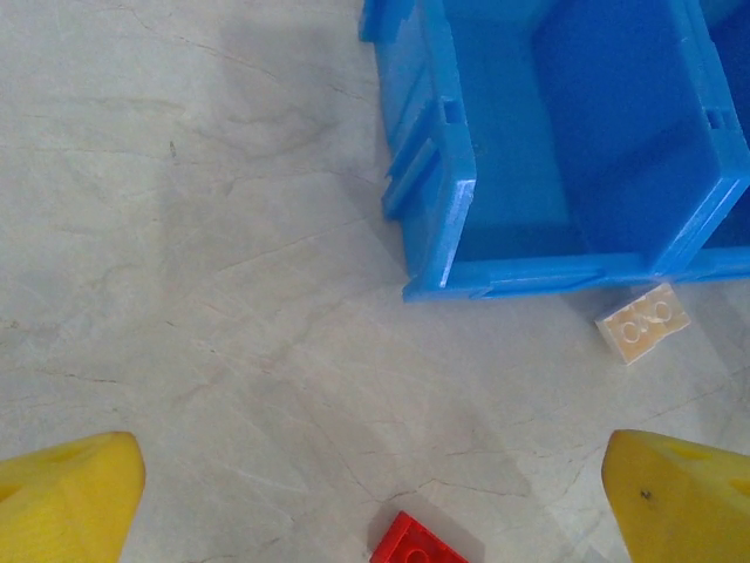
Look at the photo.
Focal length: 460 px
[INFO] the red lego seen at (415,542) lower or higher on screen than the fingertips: lower
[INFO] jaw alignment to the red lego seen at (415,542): 1.0 in to the right, then 6.2 in down
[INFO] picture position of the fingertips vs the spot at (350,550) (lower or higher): higher
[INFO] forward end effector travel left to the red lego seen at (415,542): 3.5 in
